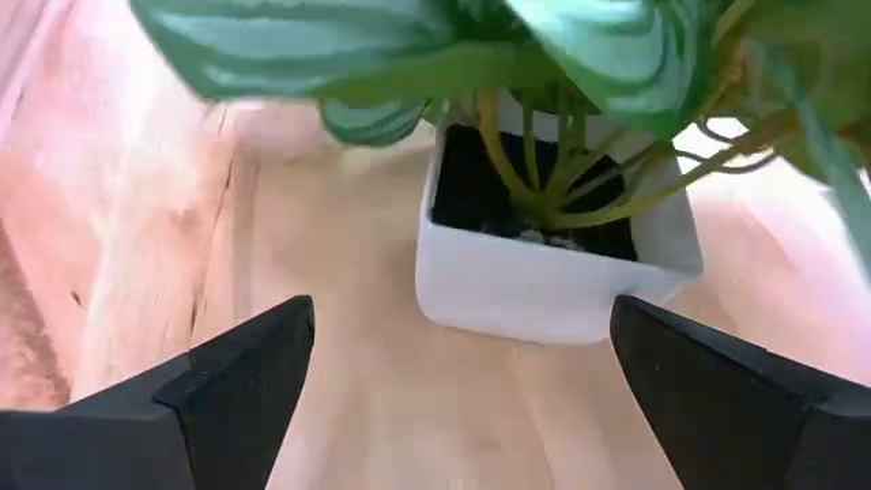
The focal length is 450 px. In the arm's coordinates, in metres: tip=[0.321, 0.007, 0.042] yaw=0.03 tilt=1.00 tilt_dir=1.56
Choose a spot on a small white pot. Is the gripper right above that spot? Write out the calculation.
Small white pot: at (553, 266)
Spot straight below the gripper: (454, 387)
Offset right in the image ≈ 0.022 m
Offset up in the image ≈ 0.016 m
Image right, in the arm's axes = (cos(yaw), sin(yaw)) = (cos(0.03), sin(0.03)) = (1.000, 0.030)
Image up, in the arm's axes = (-sin(yaw), cos(yaw)) = (-0.030, 1.000)
Move = offset right · image right + offset up · image up = 0.022 · (1.000, 0.030) + 0.016 · (-0.030, 1.000) = (0.022, 0.017) m
Goal = tip + move = (0.321, 0.007) + (0.022, 0.017) = (0.343, 0.024) m
Length of the move = √(0.022² + 0.017²) = 0.028 m
Lined up (within 0.02 m)? 0.028 ≥ 0.02, so no
